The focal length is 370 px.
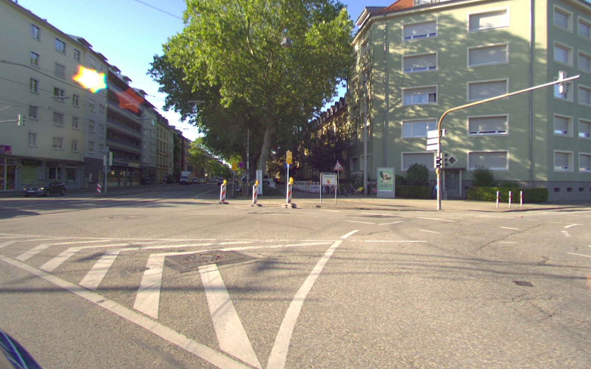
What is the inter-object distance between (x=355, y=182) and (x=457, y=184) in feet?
29.7

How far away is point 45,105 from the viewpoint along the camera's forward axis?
40.4 metres

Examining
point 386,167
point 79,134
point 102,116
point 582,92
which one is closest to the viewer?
point 386,167

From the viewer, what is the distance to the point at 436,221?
970 cm

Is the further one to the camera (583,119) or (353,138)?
(353,138)

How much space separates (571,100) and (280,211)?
99.7ft

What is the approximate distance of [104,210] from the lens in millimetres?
11649

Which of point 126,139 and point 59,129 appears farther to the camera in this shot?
point 126,139

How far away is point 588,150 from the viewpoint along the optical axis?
31.1m

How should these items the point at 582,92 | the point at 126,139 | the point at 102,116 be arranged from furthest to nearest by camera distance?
the point at 126,139, the point at 102,116, the point at 582,92

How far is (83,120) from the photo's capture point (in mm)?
47371

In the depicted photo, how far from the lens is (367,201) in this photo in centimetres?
1997

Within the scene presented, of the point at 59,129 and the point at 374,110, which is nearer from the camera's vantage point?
the point at 374,110

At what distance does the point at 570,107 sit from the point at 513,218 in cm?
2494

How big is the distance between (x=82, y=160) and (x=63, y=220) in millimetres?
44066

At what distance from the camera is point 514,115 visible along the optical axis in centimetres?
2912

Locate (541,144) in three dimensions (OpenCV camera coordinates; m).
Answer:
(19.48, -3.10, 28.34)

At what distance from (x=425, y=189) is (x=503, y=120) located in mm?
8894

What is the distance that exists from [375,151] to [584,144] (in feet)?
58.3

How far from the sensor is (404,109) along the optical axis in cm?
3307

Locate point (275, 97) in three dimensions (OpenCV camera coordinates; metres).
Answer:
(-1.60, -6.88, 29.77)

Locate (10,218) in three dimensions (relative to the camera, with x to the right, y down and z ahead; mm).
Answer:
(-7060, 814, 9512)

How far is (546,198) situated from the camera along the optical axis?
2800cm
